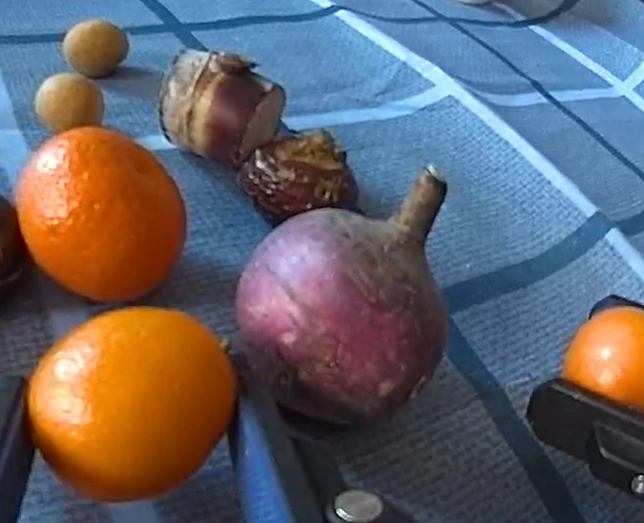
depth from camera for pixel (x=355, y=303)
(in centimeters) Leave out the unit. 12.5
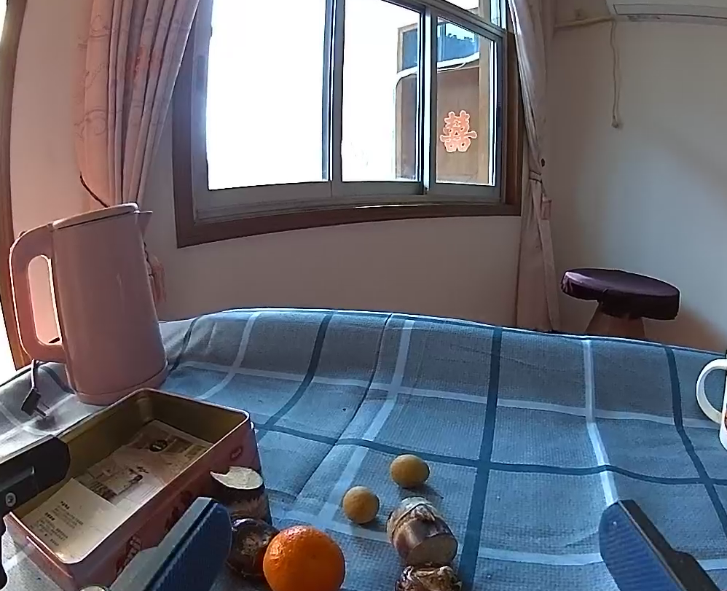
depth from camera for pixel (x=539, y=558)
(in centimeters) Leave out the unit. 23.2
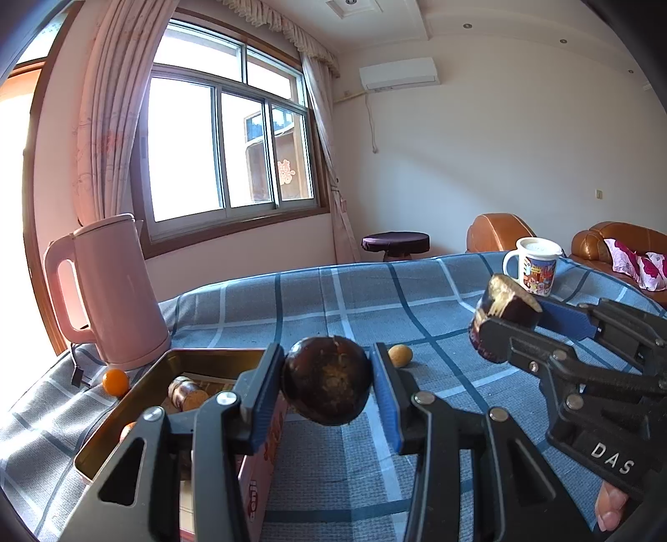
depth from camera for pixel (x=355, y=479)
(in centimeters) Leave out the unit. 14.4
